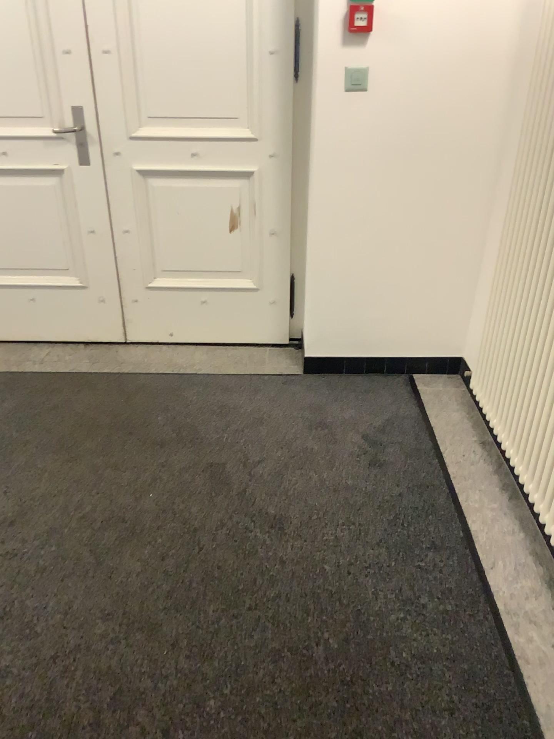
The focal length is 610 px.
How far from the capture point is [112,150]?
2.75 meters

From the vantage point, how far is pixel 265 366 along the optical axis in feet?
9.89

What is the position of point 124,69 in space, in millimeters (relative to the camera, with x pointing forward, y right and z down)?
(2605, -645, -1240)

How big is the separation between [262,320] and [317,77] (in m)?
1.20

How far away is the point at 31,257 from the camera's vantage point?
3010 mm

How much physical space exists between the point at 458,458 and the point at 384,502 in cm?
40

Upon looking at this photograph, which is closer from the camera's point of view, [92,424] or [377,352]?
[92,424]

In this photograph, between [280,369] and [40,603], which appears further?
[280,369]

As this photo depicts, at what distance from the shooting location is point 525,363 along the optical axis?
6.53ft

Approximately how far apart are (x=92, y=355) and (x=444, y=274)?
1762mm

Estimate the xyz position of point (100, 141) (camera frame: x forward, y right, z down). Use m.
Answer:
(2.74, -0.78, -0.98)

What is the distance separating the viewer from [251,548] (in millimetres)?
1946

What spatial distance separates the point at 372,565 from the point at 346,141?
63.2 inches

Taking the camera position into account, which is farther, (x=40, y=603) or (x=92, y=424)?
(x=92, y=424)

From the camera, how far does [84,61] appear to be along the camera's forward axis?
259cm

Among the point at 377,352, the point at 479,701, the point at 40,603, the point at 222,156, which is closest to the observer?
the point at 479,701

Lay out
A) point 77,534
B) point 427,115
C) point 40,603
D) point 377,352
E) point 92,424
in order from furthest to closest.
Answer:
point 377,352 → point 92,424 → point 427,115 → point 77,534 → point 40,603

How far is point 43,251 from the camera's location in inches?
118

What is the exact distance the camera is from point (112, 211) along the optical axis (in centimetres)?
288

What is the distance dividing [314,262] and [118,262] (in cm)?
99

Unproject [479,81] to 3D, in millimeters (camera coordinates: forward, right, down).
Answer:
(2348, 778, -1074)

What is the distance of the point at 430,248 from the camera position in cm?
266

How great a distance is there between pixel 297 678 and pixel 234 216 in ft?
6.63
